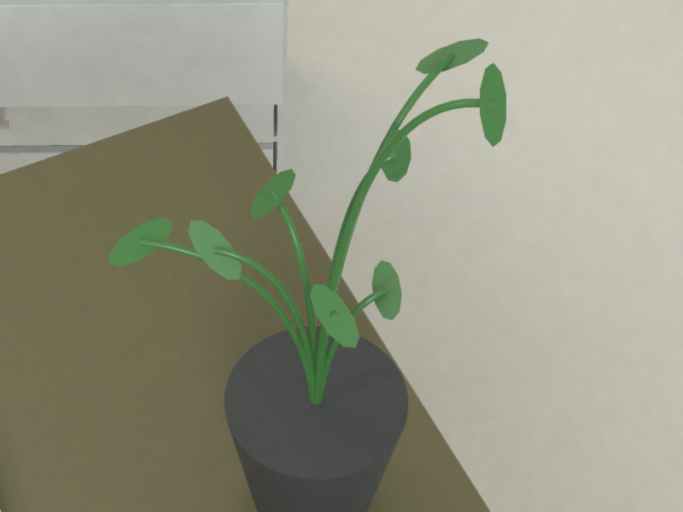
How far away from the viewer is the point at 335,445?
1.070 m

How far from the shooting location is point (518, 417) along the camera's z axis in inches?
91.09

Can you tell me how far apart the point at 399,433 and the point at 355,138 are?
151.7 cm

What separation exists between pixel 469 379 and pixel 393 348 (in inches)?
3.88

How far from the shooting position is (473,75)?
8.695 ft

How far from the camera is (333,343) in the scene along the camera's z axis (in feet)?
3.446

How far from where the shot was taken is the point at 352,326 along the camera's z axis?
1002 millimetres

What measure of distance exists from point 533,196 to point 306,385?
1461 mm

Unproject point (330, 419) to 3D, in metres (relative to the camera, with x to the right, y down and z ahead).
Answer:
(-0.006, 0.089, 1.080)

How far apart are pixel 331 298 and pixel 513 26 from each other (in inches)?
69.07

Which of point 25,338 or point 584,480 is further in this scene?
point 584,480

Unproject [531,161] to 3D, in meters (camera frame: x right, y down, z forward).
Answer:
(0.245, -0.122, 2.559)

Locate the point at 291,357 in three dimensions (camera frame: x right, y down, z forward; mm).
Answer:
(-28, 56, 1105)

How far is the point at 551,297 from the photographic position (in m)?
2.425

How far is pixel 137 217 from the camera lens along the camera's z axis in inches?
50.39

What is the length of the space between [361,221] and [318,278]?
4.054 feet

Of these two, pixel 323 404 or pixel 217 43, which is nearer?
pixel 323 404

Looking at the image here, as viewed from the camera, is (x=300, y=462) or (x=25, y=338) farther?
(x=25, y=338)

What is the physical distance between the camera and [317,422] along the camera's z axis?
1.078 metres

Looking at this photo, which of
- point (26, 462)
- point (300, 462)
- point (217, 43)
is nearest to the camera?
point (300, 462)

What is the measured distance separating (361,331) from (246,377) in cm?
15.1

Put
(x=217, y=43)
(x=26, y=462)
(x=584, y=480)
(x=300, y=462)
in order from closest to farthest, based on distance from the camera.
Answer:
(x=300, y=462)
(x=26, y=462)
(x=217, y=43)
(x=584, y=480)

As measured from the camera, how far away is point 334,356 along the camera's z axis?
1.106 meters
